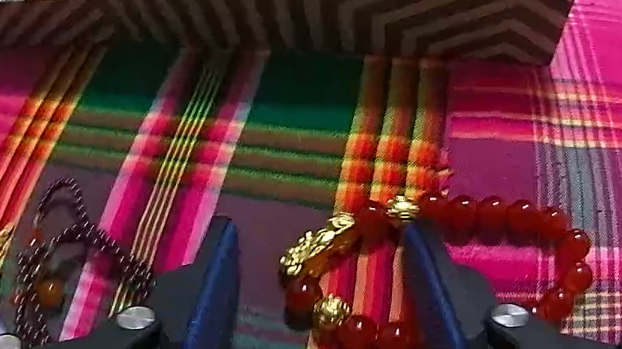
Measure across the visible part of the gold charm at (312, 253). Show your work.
True span ≈ 2.6 cm
Endpoints: (284, 278), (354, 219)
Apparent span = √((354 − 284)² + (278 − 219)²) = 92 px
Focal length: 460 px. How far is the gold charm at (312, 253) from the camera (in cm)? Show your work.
Depth = focal length × true span / apparent span = 460 × 2.6 / 92 = 13.0 cm
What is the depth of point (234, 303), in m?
0.116
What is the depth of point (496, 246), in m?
0.123
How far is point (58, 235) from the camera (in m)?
0.128
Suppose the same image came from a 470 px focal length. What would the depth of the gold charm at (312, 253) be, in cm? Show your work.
Depth = focal length × true span / apparent span = 470 × 2.6 / 92 = 13.3 cm
